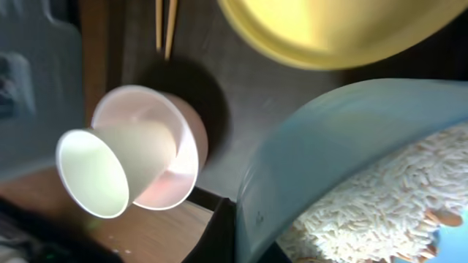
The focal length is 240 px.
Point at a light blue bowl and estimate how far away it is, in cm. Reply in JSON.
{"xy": [377, 114], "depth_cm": 6.6}
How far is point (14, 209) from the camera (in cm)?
40.8
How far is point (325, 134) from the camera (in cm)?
7.1
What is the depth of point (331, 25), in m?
0.180
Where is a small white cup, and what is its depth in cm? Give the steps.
Location: (137, 160)
Endpoints: (112, 125), (123, 210)
Size in pixels = √((123 - 112)² + (210 - 125)²) = 86 px
Physical size ≈ 6.9 cm
Depth = focal length · physical size / size in pixels = 240 · 6.9 / 86 = 19.3 cm
